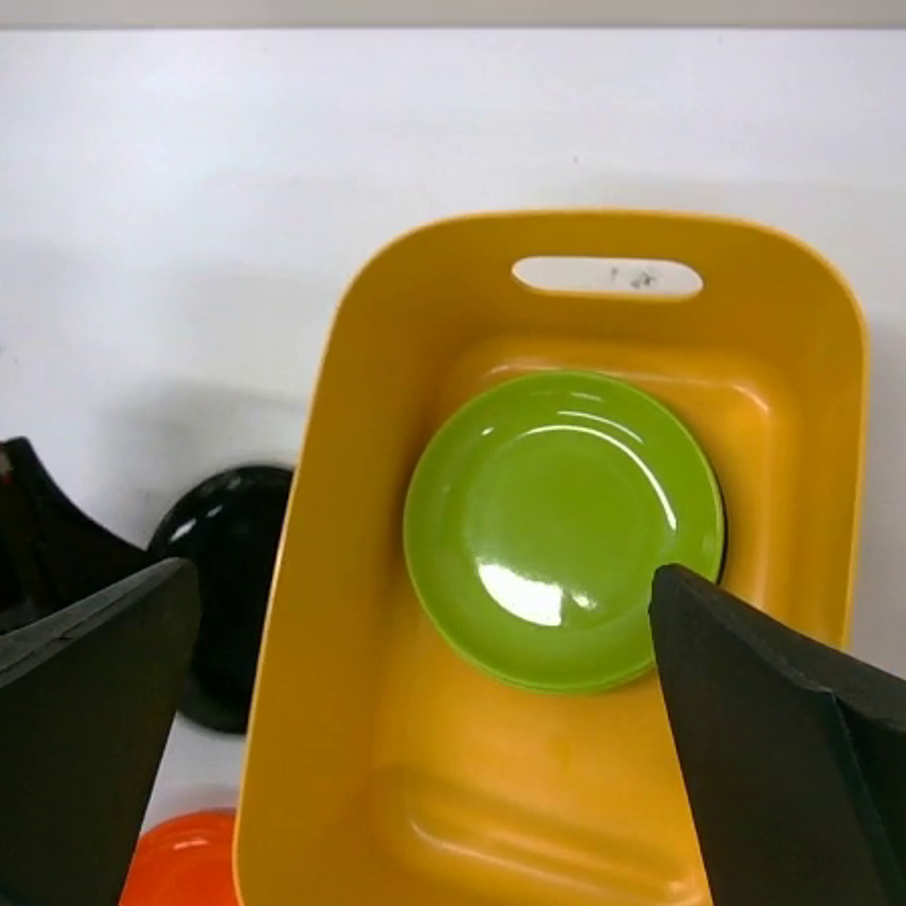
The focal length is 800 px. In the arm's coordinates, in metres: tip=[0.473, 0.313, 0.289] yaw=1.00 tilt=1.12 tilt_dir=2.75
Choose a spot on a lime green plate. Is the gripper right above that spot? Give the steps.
Lime green plate: pixel (561, 485)
Spot straight below the gripper: (612, 625)
Offset right in the image ~ -0.022 m
Offset up in the image ~ 0.067 m
Image right, in the arm's axes = (cos(yaw), sin(yaw)) = (cos(1.00), sin(1.00)) = (0.540, 0.841)
Image up, in the arm's axes = (-sin(yaw), cos(yaw)) = (-0.841, 0.540)
Move = offset right * image right + offset up * image up = -0.022 * (0.540, 0.841) + 0.067 * (-0.841, 0.540) = (-0.068, 0.018) m
Goal = tip + move = (0.473, 0.313) + (-0.068, 0.018) = (0.405, 0.331) m
Length of the move = sqrt((-0.068)**2 + 0.018**2) = 0.070 m
Lined up (within 0.02 m)? 0.070 >= 0.02, so no
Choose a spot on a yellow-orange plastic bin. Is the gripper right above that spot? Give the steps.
Yellow-orange plastic bin: pixel (430, 802)
Spot straight below the gripper: (612, 625)
Offset right in the image ~ -0.097 m
Offset up in the image ~ -0.087 m
Image right, in the arm's axes = (cos(yaw), sin(yaw)) = (cos(1.00), sin(1.00)) = (0.540, 0.841)
Image up, in the arm's axes = (-sin(yaw), cos(yaw)) = (-0.841, 0.540)
Move = offset right * image right + offset up * image up = -0.097 * (0.540, 0.841) + (-0.087) * (-0.841, 0.540) = (0.021, -0.129) m
Goal = tip + move = (0.473, 0.313) + (0.021, -0.129) = (0.494, 0.184) m
Length of the move = sqrt(0.021**2 + (-0.129)**2) = 0.131 m
Lined up (within 0.02 m)? 0.131 >= 0.02, so no
